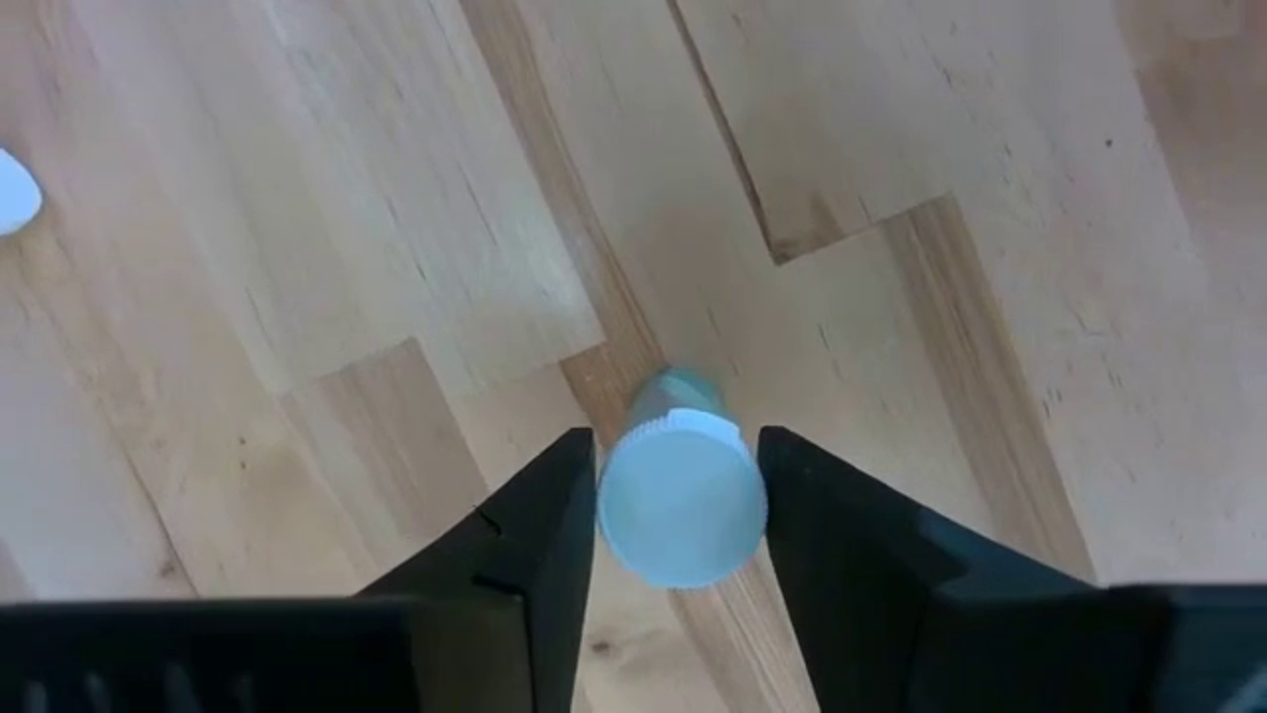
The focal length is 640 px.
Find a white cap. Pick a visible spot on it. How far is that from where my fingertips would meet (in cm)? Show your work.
Where the fingertips would meet: pixel (692, 460), depth ≈ 10.9 cm
White cap: pixel (683, 486), depth ≈ 9.9 cm
Ahead = object depth - fingertip depth = 9.9 - 10.9 = -1.0 cm
Right of the fingertips ≈ -0.2 cm
Down from the fingertips ≈ 0.2 cm
Distance = √(ahead² + right² + down²) = √((-1.0)² + (-0.2)² + 0.2²) = 1.0 cm
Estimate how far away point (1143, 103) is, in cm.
14.2
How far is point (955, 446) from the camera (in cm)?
15.5
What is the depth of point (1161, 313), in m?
0.148
